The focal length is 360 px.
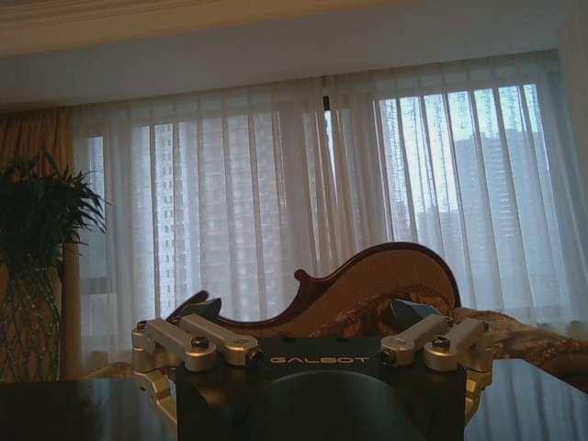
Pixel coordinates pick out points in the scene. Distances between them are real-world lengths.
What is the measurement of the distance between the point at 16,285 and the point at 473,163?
9.606ft

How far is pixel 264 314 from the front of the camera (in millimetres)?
2514

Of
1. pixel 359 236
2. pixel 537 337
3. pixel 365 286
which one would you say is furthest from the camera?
pixel 359 236

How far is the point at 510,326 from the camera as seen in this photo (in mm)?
1235

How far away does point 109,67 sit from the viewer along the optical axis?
210.6 centimetres

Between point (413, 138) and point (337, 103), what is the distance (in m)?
0.62

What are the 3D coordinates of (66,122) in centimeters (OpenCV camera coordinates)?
(-170.5, -76.0, 269.2)

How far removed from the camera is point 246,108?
2704mm

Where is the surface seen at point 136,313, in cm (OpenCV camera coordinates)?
(-112.4, 66.3, 258.9)

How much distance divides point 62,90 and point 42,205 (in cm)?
91.6

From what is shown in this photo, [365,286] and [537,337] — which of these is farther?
[365,286]

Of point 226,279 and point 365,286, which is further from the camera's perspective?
point 226,279

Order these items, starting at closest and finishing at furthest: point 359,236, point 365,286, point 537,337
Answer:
point 537,337 → point 365,286 → point 359,236

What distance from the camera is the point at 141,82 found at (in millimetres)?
2307

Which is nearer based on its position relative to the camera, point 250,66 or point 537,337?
point 537,337

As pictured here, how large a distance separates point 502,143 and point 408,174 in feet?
2.27

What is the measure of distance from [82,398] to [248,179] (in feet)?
6.93

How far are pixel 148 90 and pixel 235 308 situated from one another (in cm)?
162.2

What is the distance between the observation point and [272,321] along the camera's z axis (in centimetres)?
190.5

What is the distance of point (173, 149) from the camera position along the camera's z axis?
2715mm

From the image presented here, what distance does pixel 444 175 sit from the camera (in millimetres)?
2541

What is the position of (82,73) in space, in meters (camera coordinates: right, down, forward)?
(-1.269, -0.904, 2.152)

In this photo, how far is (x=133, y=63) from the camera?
209.0cm
